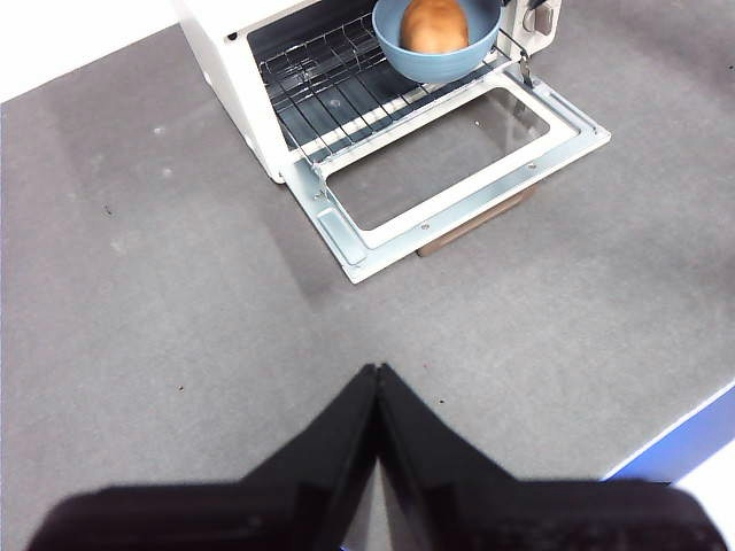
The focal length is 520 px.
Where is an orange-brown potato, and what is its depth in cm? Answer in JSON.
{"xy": [434, 23], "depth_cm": 49.2}
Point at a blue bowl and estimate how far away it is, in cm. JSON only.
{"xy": [422, 68], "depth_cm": 48.7}
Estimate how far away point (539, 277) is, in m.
0.488
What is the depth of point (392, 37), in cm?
51.8
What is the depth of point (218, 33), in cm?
39.6
